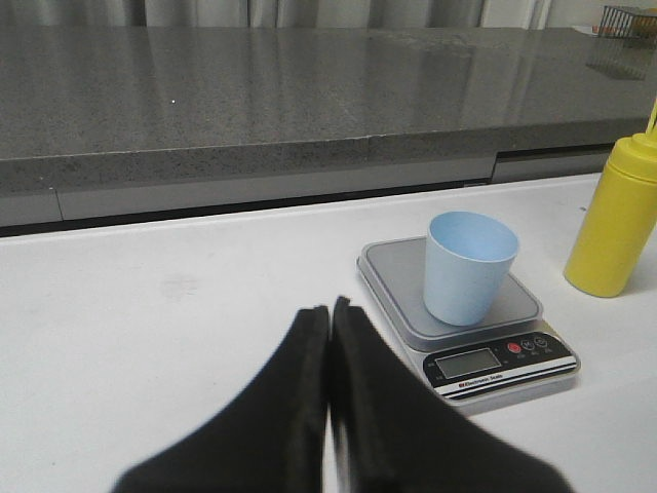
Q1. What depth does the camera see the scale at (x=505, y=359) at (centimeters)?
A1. The scale at (x=505, y=359) sits about 44.5 centimeters away.

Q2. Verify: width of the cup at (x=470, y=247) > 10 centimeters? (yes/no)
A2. no

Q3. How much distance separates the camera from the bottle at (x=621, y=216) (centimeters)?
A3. Looks like 50.5 centimeters.

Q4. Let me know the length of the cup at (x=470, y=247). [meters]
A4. 0.101 meters, roughly.

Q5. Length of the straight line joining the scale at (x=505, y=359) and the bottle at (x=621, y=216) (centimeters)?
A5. About 19.5 centimeters.

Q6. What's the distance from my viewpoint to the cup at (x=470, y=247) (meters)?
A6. The depth is 0.466 meters.

